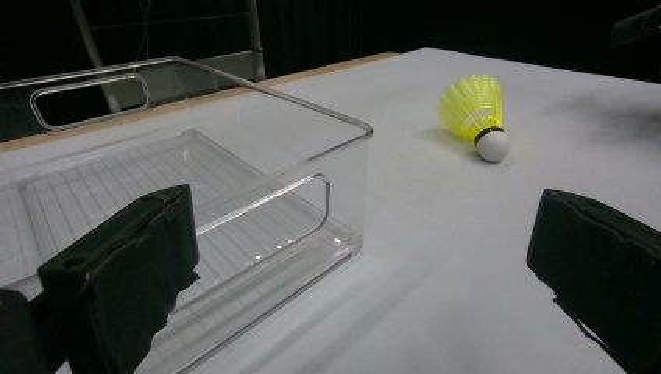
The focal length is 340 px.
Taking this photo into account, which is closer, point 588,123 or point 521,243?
point 521,243

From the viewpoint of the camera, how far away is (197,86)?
0.312 metres

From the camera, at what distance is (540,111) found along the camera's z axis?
1.329 feet

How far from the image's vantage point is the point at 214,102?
0.301 meters

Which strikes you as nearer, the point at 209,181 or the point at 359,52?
the point at 209,181

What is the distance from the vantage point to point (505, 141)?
0.292 m

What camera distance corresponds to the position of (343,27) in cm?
266.6

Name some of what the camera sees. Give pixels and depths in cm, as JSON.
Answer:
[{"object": "shuttlecock", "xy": [474, 117], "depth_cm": 31.0}]

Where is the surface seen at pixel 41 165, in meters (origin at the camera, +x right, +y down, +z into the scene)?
(-0.258, -0.019, 0.299)

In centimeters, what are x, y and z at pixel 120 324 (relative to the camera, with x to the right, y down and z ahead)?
(-3.8, 2.5, 6.1)

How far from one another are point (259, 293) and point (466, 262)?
12.2 centimetres

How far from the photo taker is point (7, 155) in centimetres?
29.6

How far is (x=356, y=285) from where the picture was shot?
0.187 m

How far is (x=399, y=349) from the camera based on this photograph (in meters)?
0.157

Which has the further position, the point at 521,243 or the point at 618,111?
the point at 618,111

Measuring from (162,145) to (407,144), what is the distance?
0.792 ft

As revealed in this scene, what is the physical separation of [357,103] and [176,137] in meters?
0.217

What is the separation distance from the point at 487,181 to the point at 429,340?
161 mm
